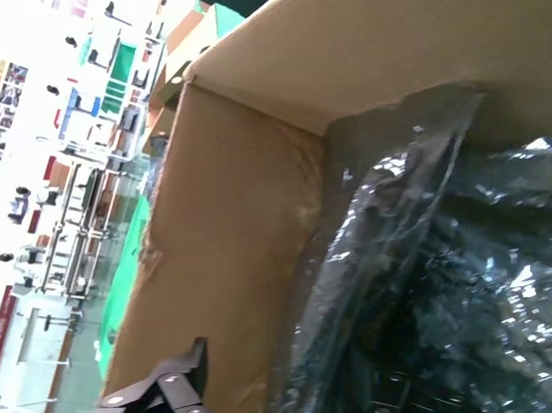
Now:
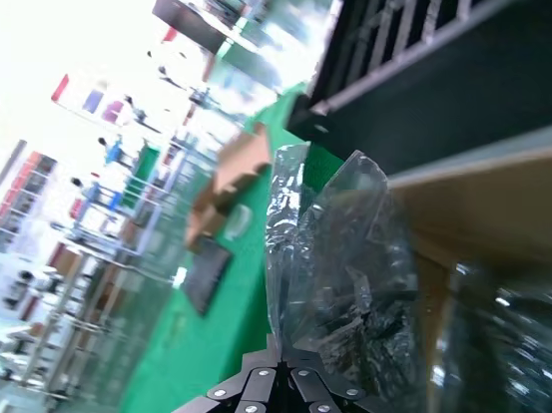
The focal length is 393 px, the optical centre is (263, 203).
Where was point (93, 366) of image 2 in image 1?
[105, 268]
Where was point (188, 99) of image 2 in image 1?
out of view
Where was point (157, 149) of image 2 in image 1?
[132, 45]
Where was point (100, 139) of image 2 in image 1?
[69, 38]
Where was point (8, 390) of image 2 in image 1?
[31, 295]
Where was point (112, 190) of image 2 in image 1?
[92, 95]
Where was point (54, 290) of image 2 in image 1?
[54, 203]
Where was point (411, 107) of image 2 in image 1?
out of view
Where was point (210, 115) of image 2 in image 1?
[184, 0]
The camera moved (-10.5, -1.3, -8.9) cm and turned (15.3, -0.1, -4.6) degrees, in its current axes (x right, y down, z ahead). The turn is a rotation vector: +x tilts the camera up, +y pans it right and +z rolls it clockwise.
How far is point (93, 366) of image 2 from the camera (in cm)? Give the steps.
In image 1: (105, 268)
Lens distortion: small
Without the rotation = (105, 268) rotated by (-15.3, 0.1, 4.6) degrees = (84, 369)
Parallax in x = 84 - 93 = -9 px, too small to triangulate
Depth by eye: about 577.5 cm
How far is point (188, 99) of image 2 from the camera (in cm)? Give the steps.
In image 1: out of view, so can't triangulate
Depth by eye: about 756.6 cm
